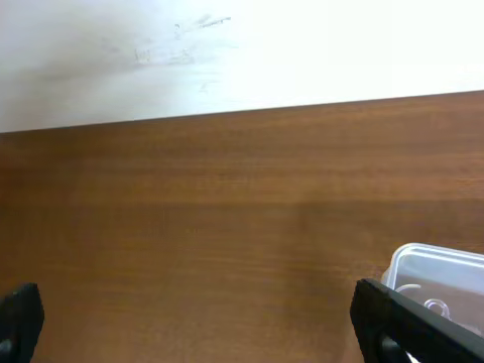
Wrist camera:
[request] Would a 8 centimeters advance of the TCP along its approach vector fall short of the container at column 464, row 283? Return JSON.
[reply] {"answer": true}
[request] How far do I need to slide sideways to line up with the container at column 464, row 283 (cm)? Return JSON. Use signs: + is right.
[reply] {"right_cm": 26.9}
